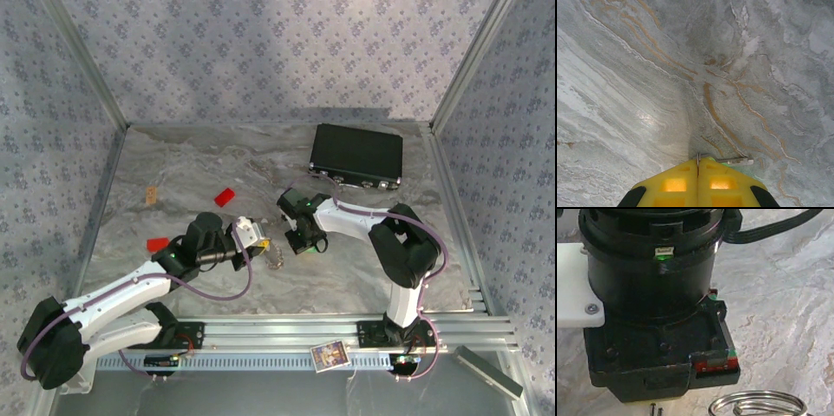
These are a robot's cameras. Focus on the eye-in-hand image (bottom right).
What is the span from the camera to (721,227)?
0.548 ft

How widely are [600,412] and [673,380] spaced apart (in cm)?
11.0

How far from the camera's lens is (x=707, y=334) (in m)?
0.186

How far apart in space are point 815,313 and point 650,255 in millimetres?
198

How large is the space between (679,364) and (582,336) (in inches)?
6.15

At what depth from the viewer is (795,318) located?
318 millimetres

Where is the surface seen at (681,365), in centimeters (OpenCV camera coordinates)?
(-0.6, 2.2, 17.4)

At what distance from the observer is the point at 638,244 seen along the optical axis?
15.1cm

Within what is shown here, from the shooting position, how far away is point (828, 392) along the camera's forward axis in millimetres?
280

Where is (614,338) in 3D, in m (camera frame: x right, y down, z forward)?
(-0.035, 0.011, 0.177)

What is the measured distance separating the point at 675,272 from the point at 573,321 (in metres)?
0.049

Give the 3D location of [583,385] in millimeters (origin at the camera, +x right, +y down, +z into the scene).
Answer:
(-78, 51, 282)

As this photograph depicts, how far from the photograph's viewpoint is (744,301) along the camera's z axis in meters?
0.329

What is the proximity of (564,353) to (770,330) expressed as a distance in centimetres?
15.1

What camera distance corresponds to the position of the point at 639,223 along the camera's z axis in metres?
0.145

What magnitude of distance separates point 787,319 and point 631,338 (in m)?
0.168

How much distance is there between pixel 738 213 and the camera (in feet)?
0.590

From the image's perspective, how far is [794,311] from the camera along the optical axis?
323mm
